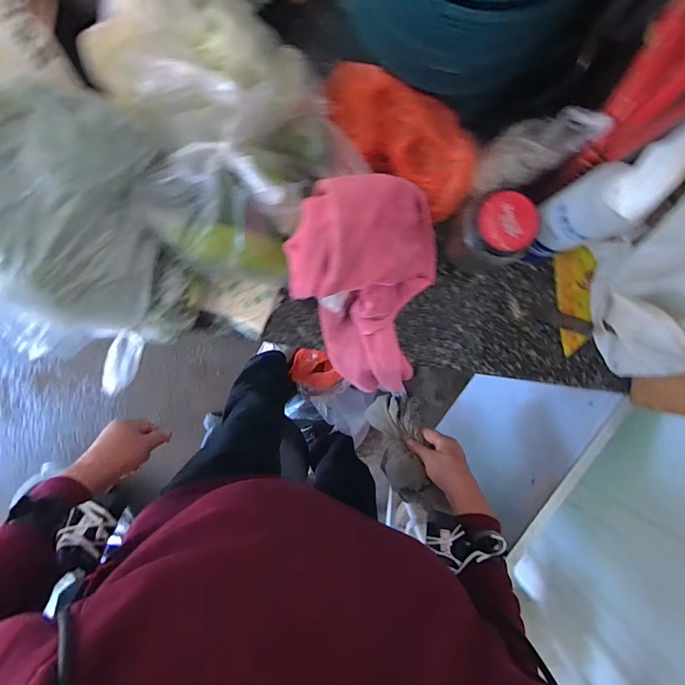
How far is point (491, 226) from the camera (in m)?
0.443
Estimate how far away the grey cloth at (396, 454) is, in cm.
62.8
